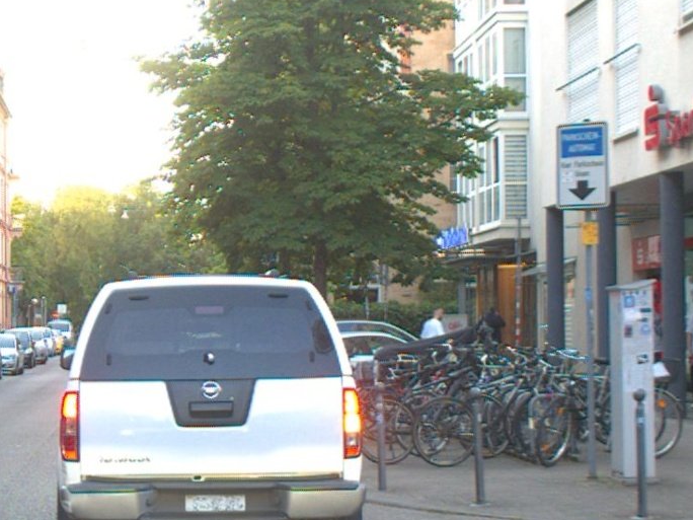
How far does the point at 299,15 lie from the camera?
1360 inches

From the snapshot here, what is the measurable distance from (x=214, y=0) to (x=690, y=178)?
16.4m

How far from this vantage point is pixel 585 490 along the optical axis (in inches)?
584

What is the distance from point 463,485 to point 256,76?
78.0 feet

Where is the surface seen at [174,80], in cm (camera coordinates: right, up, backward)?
(-391, 390, -3724)

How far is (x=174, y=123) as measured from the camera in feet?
121

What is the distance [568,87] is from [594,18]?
1.56 meters

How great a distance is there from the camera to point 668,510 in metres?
13.5

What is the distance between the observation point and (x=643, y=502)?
13.3m

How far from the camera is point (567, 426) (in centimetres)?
1714

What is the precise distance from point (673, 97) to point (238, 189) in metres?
14.0

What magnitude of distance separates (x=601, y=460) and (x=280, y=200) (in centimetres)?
1859

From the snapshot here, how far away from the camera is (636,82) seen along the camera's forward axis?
2414 centimetres

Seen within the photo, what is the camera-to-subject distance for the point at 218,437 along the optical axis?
9012 millimetres

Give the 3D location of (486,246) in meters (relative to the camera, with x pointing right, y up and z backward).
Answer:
(4.14, 0.36, -49.95)

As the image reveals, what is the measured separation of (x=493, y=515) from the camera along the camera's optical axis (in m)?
13.5

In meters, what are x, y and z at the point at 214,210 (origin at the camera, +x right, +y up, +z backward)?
(-2.96, 1.06, -36.80)
